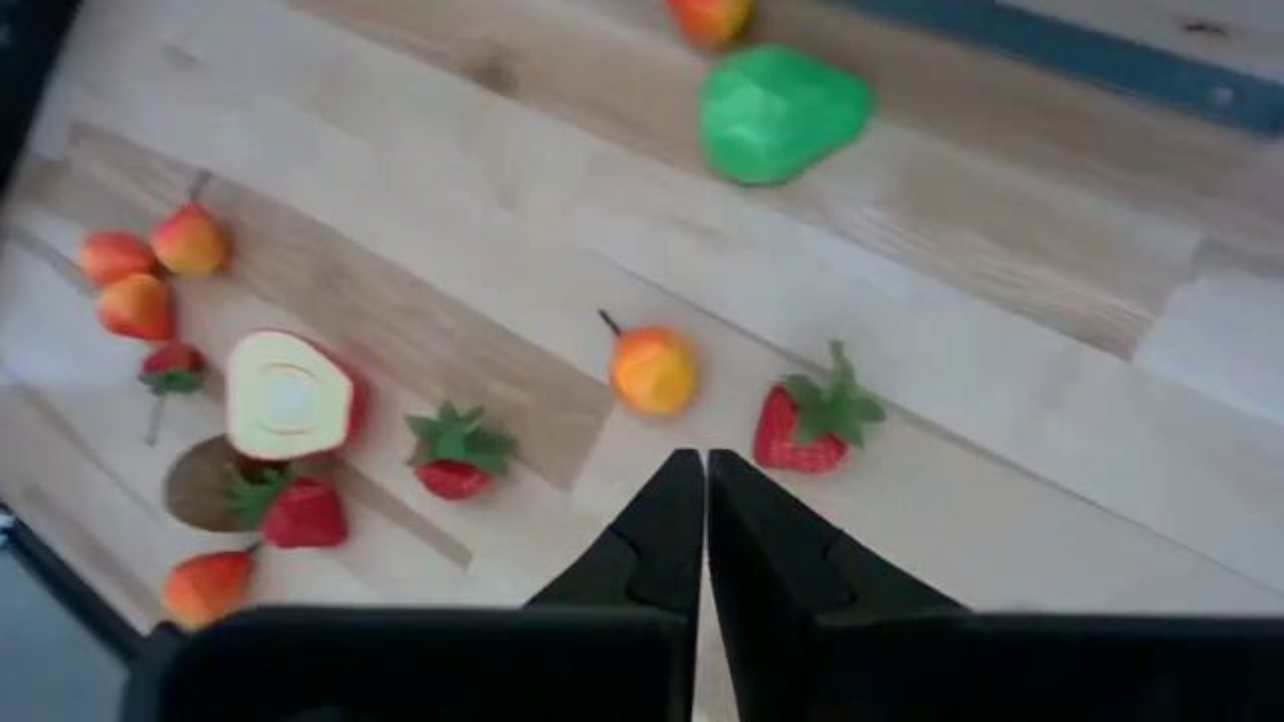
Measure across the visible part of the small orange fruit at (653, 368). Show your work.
True size: about 3.2 cm
Edge pixels: (646, 326), (661, 415)
Size in the image = sqrt((661 - 646)^2 + (415 - 326)^2) = 90 px
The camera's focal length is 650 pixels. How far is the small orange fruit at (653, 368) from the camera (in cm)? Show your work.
Distance = focal length * true size / size in the image = 650 * 3.2 / 90 = 23.1 cm
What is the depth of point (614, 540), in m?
0.072
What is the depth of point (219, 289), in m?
0.328
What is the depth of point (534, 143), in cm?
27.4
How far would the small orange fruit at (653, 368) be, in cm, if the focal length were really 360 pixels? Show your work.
Distance = focal length * true size / size in the image = 360 * 3.2 / 90 = 12.8 cm
